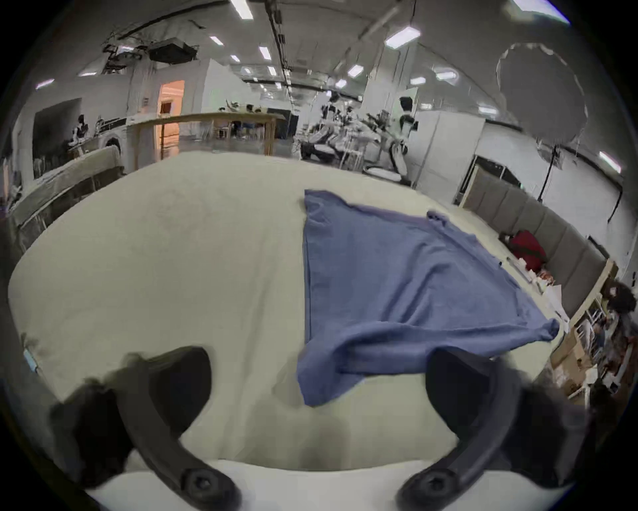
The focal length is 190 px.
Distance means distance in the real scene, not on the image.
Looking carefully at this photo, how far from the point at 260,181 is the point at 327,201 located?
19.2 cm

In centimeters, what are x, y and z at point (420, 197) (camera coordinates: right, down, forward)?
(48.9, -28.4, 79.9)

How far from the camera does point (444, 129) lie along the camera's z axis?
2311 millimetres

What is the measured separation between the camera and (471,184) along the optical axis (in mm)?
1069

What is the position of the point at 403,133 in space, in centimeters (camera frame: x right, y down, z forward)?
(108.9, -158.4, 195.4)

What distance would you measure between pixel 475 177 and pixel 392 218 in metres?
1.275

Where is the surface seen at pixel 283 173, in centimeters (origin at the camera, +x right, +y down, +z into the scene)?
(-11.3, -26.4, 55.9)

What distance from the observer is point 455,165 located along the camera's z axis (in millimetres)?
2242

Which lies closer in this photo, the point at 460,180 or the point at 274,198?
the point at 274,198

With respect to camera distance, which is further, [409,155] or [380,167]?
[409,155]

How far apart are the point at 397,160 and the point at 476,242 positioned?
2.324m

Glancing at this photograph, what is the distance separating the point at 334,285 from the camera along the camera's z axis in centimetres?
21.1

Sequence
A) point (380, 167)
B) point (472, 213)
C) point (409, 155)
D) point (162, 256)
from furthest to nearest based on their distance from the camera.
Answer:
1. point (409, 155)
2. point (380, 167)
3. point (472, 213)
4. point (162, 256)

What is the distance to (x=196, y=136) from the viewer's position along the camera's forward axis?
4.562 meters

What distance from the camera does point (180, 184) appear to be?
1.191ft

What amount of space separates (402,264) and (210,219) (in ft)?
1.024

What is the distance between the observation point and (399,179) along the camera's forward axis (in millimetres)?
2308

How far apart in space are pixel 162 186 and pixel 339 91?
397.4cm

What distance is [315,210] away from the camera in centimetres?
34.9

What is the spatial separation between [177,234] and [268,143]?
5.472 ft

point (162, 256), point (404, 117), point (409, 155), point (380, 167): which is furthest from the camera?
point (409, 155)

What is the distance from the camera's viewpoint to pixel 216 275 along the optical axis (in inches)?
7.34

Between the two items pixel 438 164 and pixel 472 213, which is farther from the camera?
pixel 438 164
